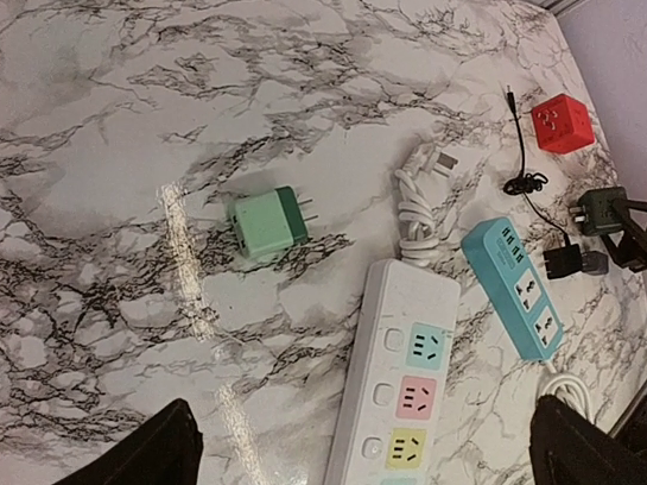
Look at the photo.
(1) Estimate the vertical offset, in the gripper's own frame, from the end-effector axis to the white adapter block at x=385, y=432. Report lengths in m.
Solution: down: 0.169 metres
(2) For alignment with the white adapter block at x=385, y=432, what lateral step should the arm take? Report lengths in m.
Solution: right: 0.017 metres
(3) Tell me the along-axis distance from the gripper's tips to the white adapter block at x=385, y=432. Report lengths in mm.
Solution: roughly 115 millimetres
